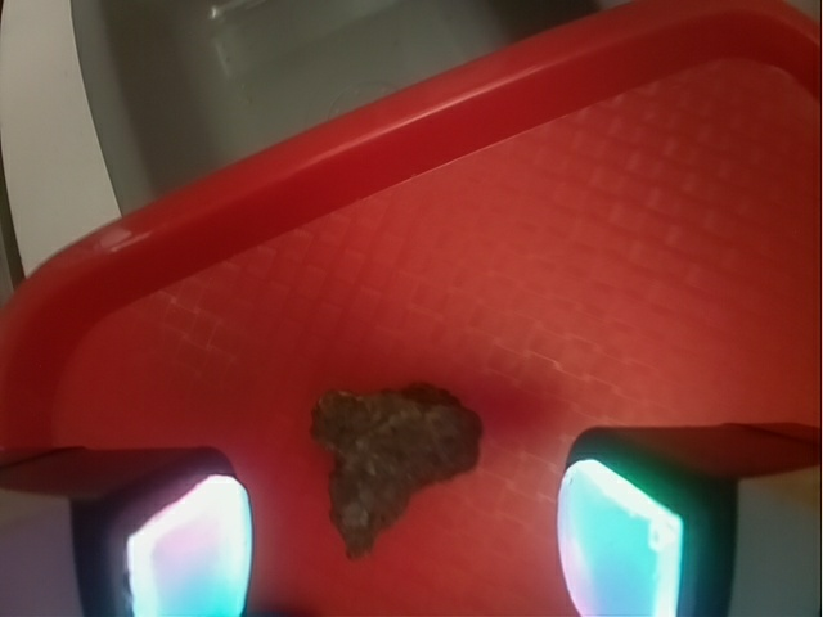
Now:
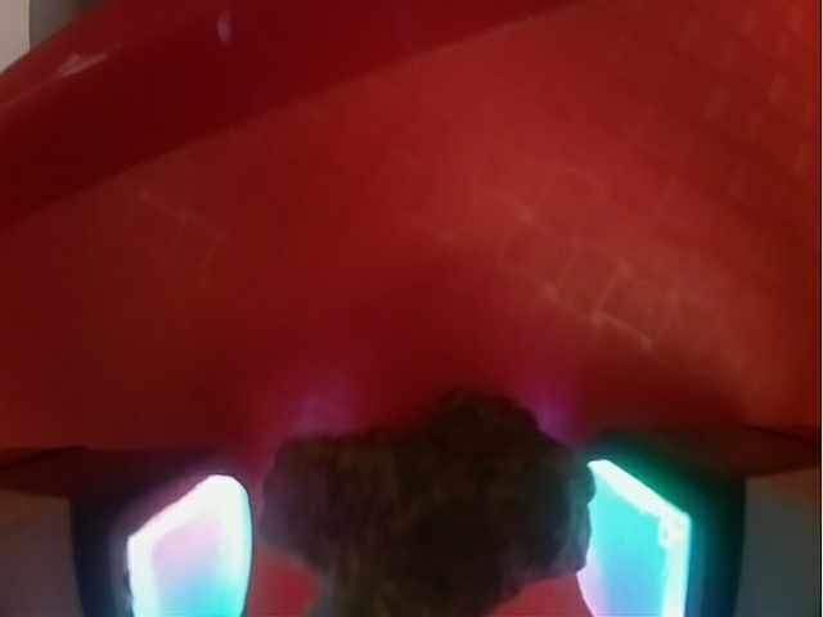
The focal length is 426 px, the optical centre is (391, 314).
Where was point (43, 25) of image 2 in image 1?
[121, 194]
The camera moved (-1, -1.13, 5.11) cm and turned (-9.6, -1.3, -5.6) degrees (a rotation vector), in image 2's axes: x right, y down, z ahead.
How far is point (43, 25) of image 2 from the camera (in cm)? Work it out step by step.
Match in image 1: (121, 194)
Lens distortion: too large to triangulate
Estimated depth ≈ 7.2 cm
